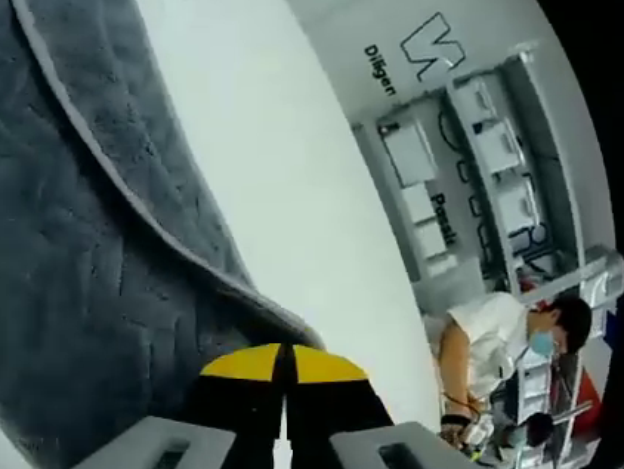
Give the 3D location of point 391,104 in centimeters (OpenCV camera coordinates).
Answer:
(63.9, -99.1, 223.4)

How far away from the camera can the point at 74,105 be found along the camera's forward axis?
0.359 ft

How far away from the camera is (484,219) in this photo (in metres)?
2.27

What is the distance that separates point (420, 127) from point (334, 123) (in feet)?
4.83

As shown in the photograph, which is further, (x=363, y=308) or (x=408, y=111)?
(x=408, y=111)

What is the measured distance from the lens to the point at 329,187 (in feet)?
1.47

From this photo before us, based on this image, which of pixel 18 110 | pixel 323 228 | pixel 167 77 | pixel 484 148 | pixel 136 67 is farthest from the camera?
pixel 484 148

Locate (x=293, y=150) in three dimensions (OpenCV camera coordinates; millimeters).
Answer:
(-22, -102, 371)

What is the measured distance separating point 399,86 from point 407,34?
0.45 m

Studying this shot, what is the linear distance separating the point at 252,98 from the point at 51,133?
24.6 cm

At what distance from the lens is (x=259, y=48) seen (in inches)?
15.48

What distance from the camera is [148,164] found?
15.1cm

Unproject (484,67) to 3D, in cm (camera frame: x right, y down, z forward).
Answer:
(138.4, -122.8, 190.3)

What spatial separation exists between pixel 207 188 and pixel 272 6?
24.80 inches

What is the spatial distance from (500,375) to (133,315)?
1.23 metres

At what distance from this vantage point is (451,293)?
124.9cm

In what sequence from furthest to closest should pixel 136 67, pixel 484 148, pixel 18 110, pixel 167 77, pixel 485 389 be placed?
pixel 484 148 → pixel 485 389 → pixel 167 77 → pixel 136 67 → pixel 18 110

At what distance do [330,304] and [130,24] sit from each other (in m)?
0.32

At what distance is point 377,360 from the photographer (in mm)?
414

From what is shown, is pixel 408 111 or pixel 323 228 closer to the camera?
pixel 323 228

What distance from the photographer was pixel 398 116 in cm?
225.3

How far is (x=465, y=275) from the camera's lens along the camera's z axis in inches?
49.85
